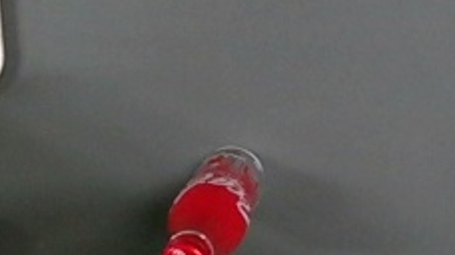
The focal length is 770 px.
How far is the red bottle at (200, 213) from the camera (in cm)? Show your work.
Real size ≈ 5.3 cm
Endpoints: (172, 204), (247, 230)
Size in pixels = sqrt((247 - 172)^2 + (230 - 204)^2) = 79 px
Distance = focal length * real size / size in pixels = 770 * 5.3 / 79 = 51.7 cm
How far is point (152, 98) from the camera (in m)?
0.621
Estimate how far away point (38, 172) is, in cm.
63.1
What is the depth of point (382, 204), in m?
0.626
